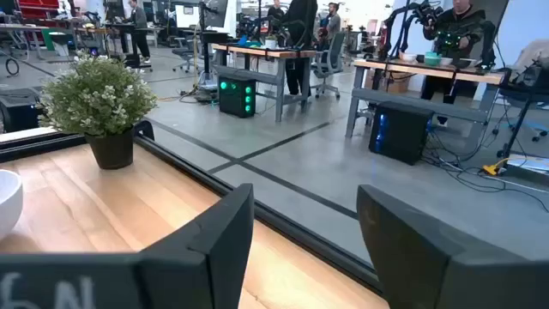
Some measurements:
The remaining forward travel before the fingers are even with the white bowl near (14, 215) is 20.4 cm.
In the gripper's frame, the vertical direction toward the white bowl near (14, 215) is down.
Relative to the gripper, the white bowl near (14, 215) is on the left.
